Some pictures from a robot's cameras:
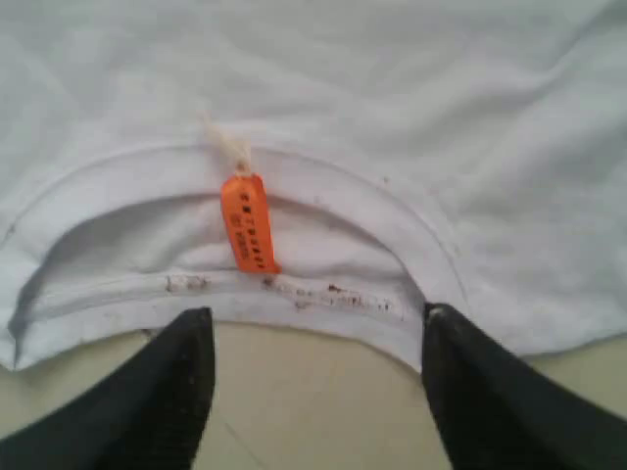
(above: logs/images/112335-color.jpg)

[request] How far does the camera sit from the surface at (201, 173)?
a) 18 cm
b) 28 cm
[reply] a
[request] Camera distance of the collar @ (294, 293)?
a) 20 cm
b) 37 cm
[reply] a
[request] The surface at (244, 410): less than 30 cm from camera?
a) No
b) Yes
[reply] b
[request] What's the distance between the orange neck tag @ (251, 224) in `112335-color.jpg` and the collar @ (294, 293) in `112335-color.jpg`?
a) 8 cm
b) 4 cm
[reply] b
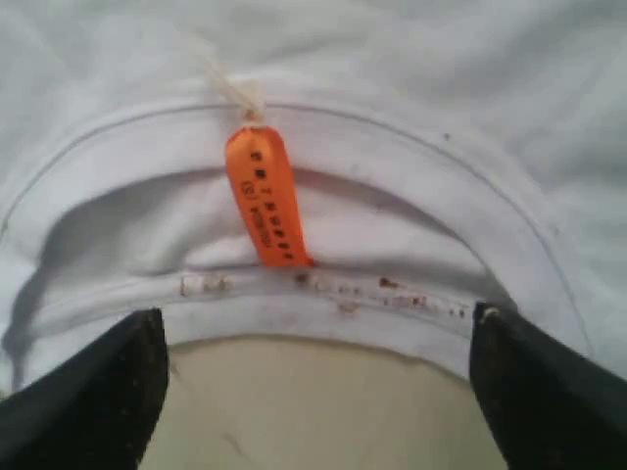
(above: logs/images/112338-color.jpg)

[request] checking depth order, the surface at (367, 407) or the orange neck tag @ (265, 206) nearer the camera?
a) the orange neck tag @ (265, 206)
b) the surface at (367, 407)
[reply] a
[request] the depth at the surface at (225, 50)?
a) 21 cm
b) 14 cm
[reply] b
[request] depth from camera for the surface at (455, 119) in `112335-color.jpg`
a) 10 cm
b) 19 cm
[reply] b
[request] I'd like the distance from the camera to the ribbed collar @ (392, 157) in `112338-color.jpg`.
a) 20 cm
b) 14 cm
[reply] b
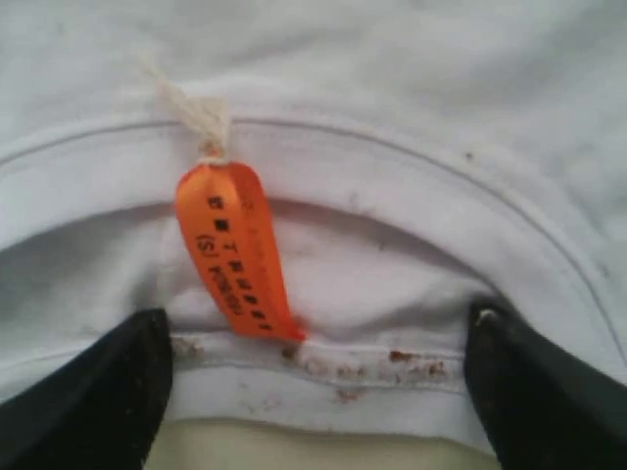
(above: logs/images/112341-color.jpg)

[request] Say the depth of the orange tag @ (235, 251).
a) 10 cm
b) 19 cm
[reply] a
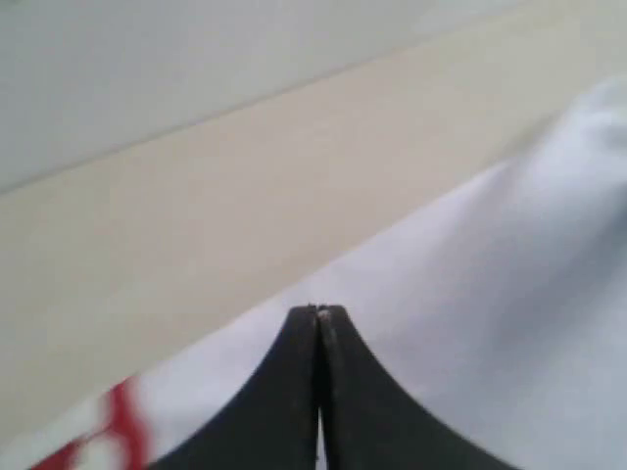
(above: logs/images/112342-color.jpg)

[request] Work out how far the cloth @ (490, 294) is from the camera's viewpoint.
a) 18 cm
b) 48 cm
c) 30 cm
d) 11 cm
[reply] c
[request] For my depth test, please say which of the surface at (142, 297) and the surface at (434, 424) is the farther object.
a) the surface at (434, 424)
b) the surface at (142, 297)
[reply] b
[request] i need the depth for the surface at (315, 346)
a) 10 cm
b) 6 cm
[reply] a
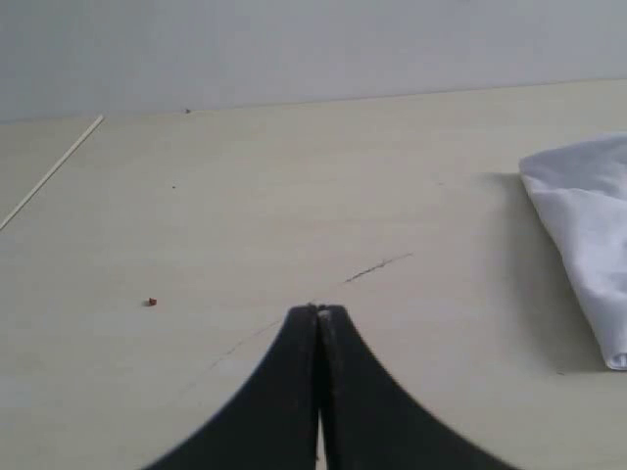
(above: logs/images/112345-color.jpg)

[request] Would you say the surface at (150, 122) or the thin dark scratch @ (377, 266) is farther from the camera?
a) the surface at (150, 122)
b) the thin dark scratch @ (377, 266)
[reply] a
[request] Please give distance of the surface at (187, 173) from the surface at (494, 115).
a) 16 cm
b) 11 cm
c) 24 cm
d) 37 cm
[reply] d
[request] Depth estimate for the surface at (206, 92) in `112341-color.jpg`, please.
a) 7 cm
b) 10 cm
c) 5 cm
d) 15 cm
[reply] b
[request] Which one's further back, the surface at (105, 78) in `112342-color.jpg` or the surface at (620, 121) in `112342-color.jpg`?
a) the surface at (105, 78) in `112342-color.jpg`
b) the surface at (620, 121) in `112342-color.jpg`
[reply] b
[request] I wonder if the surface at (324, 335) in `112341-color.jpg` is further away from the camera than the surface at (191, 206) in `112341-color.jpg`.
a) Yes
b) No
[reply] a
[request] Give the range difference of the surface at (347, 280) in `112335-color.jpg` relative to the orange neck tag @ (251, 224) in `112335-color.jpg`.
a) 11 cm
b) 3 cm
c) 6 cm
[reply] b
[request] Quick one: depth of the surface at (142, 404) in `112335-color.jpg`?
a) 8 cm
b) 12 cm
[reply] a
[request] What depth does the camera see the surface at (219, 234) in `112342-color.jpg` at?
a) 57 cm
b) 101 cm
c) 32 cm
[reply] c
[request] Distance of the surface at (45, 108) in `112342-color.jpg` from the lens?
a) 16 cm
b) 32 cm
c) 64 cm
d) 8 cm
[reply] b
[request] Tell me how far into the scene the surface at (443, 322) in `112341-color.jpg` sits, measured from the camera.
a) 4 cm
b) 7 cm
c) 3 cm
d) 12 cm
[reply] d
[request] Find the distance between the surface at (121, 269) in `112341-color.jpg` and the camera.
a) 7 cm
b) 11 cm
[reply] b
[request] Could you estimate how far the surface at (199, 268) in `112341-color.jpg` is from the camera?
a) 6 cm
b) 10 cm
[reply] b
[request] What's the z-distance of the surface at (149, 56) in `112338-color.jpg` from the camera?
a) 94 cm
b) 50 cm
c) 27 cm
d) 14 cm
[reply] d
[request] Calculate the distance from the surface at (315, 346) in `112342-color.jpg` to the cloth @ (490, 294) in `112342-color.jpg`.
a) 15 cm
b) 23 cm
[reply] b
